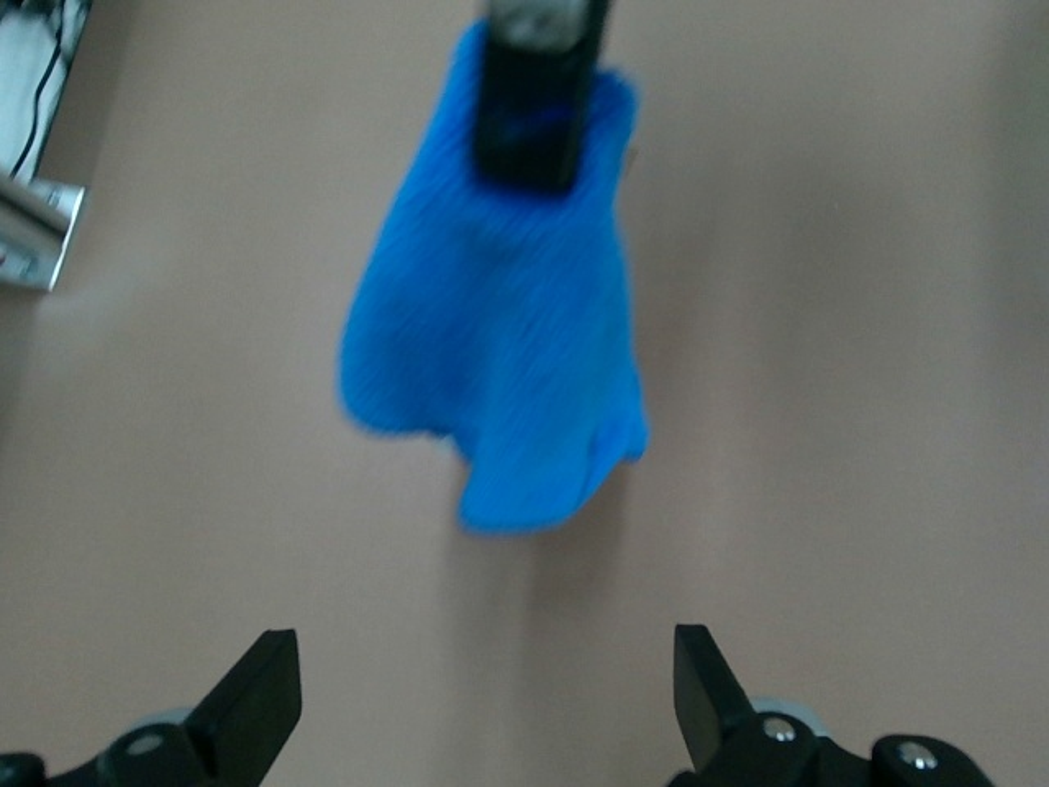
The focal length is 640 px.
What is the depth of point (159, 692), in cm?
45.4
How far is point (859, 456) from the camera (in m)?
0.518
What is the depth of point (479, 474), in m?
0.234
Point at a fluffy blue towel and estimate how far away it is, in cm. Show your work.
Position in the image: (485, 336)
Endpoints: (466, 458), (616, 77)
Apparent size = sqrt((616 - 466)^2 + (458 - 77)^2) = 409 px
Real size ≈ 14.4 cm
Depth = focal length * real size / apparent size = 640 * 14.4 / 409 = 22.5 cm
